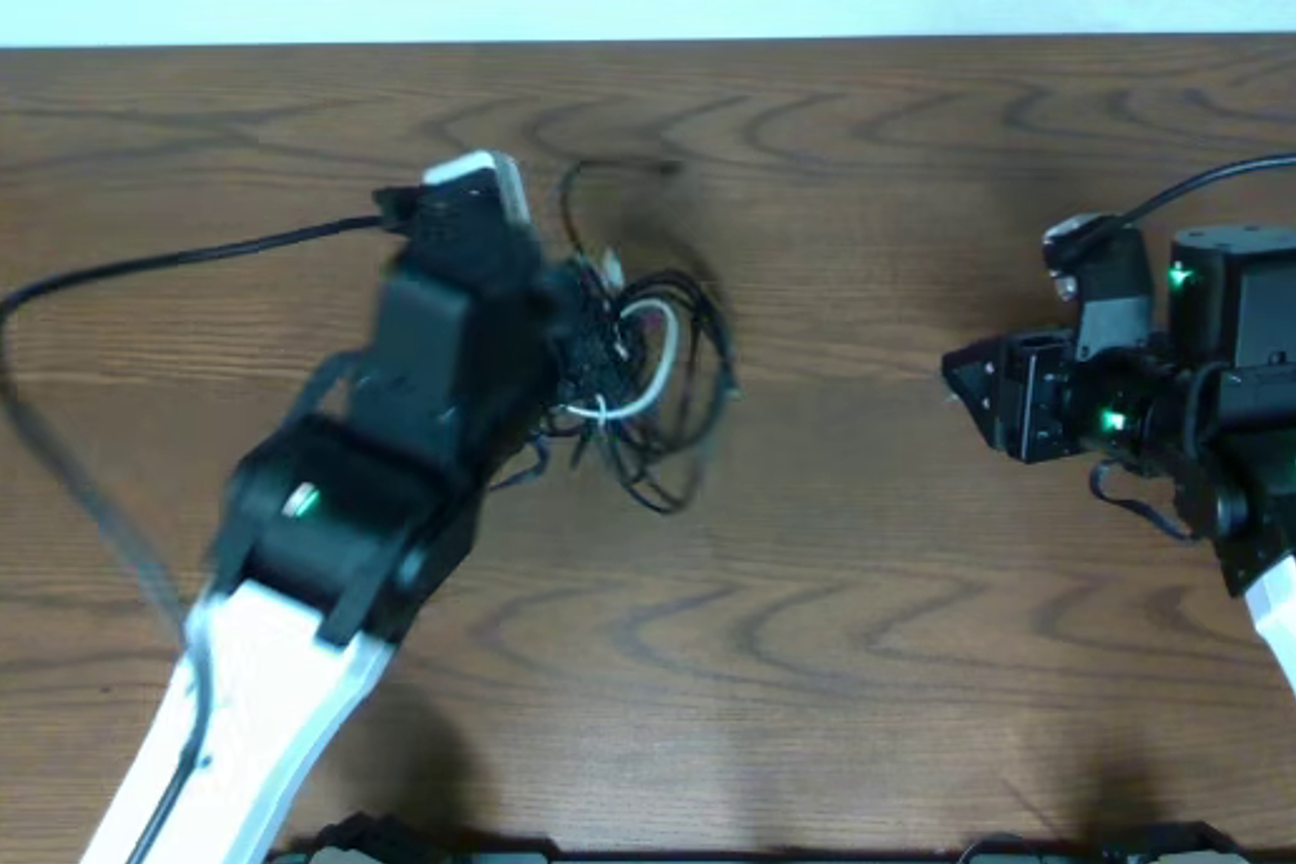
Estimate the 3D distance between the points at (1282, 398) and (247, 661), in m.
0.456
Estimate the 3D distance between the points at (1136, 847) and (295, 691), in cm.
52.5
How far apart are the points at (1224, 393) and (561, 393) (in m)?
0.315
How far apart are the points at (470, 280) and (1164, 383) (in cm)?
36.0
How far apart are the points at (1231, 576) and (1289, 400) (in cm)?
8.6
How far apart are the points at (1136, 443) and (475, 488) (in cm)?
35.0
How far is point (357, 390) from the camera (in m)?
0.472
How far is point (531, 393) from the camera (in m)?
0.537
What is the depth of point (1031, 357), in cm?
61.2
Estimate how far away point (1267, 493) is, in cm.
47.3
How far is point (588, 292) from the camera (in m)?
0.560
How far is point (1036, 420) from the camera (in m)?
0.624
